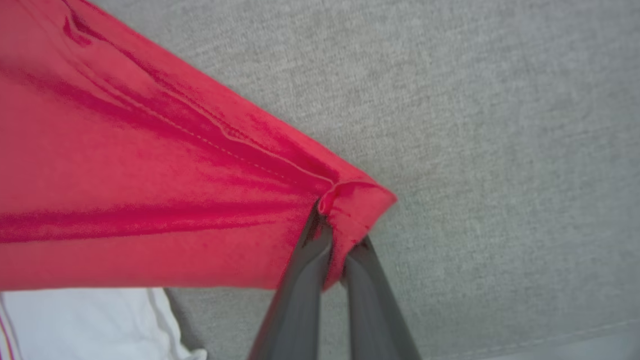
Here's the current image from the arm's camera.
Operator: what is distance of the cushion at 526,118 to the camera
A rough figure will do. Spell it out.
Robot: eleven centimetres
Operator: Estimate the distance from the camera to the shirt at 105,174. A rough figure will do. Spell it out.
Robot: thirteen centimetres
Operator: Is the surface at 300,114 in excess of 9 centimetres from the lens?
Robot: yes
